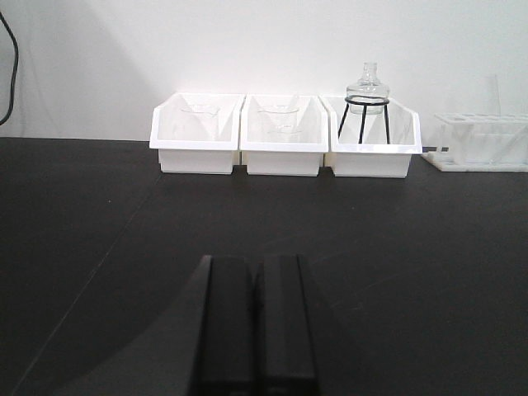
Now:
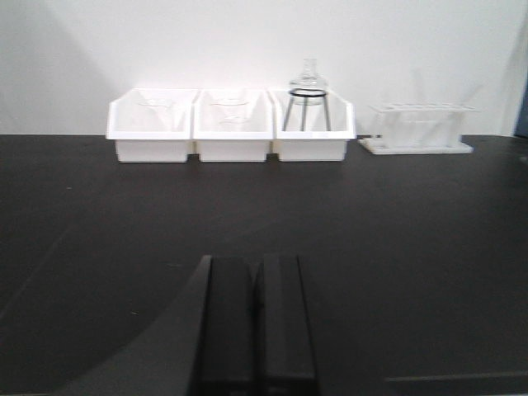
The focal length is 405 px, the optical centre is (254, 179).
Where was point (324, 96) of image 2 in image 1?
[385, 104]
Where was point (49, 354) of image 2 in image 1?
out of view
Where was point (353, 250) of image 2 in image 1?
[434, 294]
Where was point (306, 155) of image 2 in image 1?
[364, 170]
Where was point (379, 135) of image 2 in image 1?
[445, 148]
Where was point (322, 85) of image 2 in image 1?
[383, 92]
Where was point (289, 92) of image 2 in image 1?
[346, 100]
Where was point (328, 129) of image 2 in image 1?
[389, 141]
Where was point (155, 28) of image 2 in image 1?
[202, 29]
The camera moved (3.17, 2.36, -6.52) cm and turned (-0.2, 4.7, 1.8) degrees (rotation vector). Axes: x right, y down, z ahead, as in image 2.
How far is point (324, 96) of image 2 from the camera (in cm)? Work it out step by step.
Same point in image 1: (385, 104)
Lens distortion: small
With the camera's turn undone = (385, 104) rotated by (0.2, -4.7, -1.8) degrees = (347, 101)
Shift in x = 347 - 324 = 23 px
Pixels from centre = 347 - 254 = 93 px
Depth = (focal length * move right - pixels from centre * move ahead) / shift = (405 * 3.17 - 93 * (-6.52)) / 23 = (1283.85 - (-606.36)) / 23 = 1890.21 / 23 = 82.2 cm
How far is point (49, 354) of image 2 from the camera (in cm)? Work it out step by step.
Same point in image 1: out of view, so can't triangulate
Estimated depth ≈ 33.5 cm
